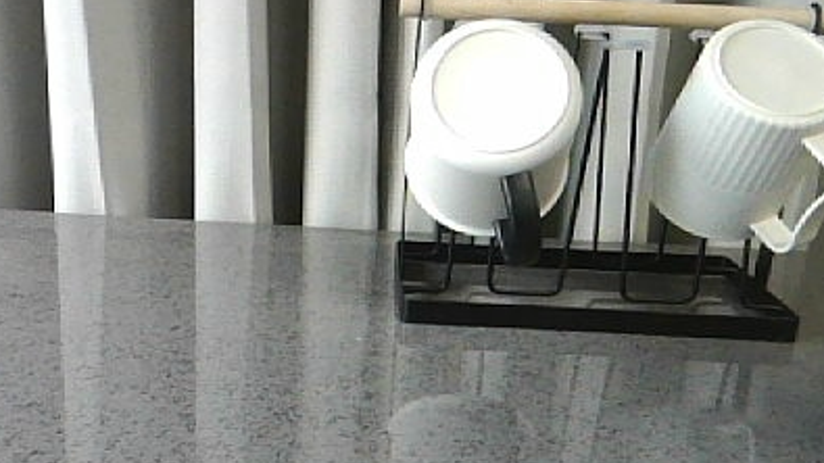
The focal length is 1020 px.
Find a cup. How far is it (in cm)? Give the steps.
Pixel: (762, 99)
Opposite edges: (716, 237), (818, 41)
Apparent span = sqrt((818 - 716)^2 + (237 - 41)^2) = 221 px
Real span: about 11.3 cm
Distance = focal length * real span / apparent span = 1020 * 11.3 / 221 = 52.2 cm
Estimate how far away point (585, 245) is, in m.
0.732
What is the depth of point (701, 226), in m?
0.574
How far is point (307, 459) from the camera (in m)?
0.415
